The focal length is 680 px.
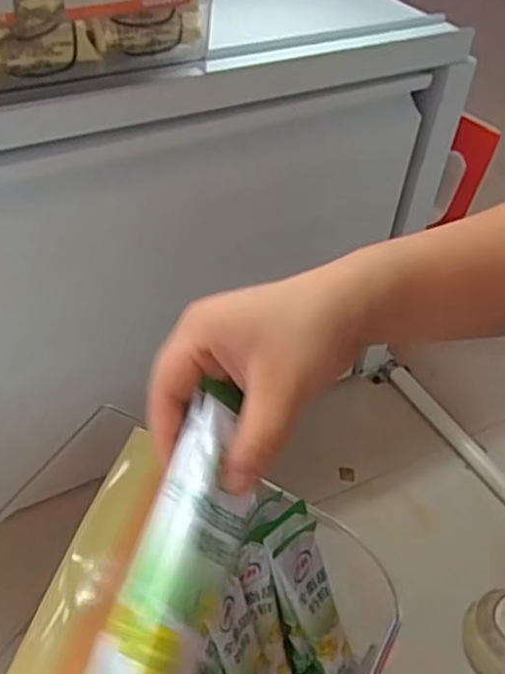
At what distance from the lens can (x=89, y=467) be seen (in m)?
0.595

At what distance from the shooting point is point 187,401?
304 millimetres

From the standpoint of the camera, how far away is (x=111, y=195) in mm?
474

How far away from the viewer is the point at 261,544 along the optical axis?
483 millimetres

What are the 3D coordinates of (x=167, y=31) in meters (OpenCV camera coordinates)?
(-0.055, -0.196, 0.437)

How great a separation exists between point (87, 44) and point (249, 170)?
163mm

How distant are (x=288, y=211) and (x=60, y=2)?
0.250 meters

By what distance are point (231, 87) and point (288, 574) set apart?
1.145 feet

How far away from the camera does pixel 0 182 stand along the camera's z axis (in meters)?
0.432

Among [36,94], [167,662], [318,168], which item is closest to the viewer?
[167,662]

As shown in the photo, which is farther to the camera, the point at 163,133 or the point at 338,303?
the point at 163,133

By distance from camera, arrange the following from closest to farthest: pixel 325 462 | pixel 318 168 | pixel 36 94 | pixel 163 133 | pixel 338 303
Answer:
pixel 338 303 → pixel 36 94 → pixel 163 133 → pixel 318 168 → pixel 325 462

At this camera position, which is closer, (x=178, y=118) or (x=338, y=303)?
(x=338, y=303)

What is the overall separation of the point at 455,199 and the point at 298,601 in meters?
0.447

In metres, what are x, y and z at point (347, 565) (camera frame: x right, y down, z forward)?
(0.081, 0.196, 0.585)

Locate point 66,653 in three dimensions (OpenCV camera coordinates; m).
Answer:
(-0.112, 0.192, 0.401)

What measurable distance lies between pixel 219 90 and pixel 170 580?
1.140ft

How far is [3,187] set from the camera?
1.427ft

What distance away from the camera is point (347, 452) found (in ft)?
2.379

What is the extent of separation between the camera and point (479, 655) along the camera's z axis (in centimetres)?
57.1

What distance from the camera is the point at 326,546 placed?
1.967ft

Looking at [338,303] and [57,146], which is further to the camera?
[57,146]

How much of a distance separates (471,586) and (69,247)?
46.2 centimetres
